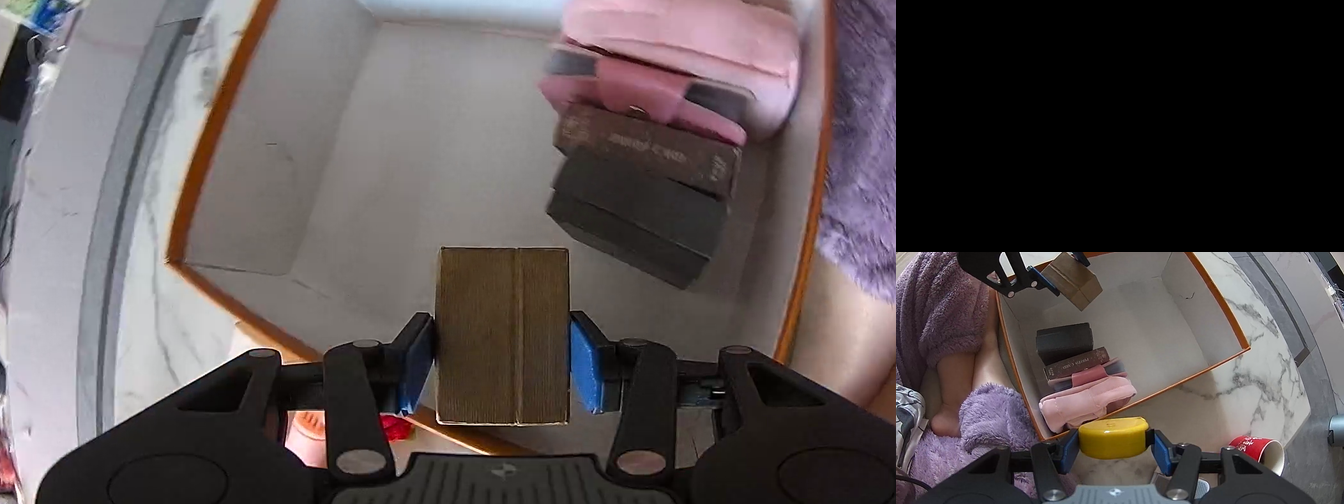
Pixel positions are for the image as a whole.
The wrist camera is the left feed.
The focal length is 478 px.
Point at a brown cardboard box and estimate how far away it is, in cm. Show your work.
Pixel: (503, 332)
Edges: (502, 247), (502, 426)
Span in pixels = 426 - 247 = 179 px
Physical span ≈ 5.3 cm
Distance from the camera = focal length × physical span / span in pixels = 478 × 5.3 / 179 = 14.2 cm
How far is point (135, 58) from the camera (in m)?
1.195
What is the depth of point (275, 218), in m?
0.293
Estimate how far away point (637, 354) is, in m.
0.099
